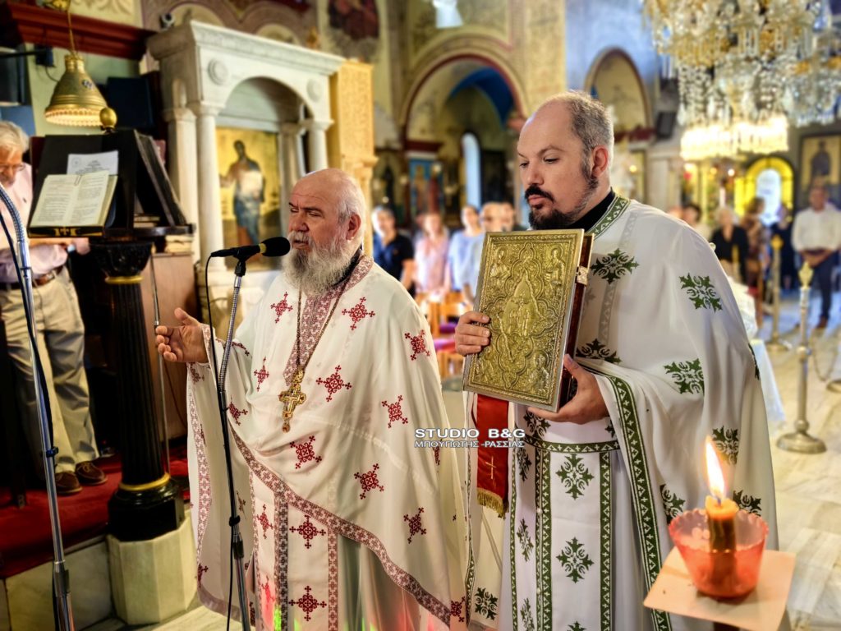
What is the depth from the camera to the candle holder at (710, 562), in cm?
53.3
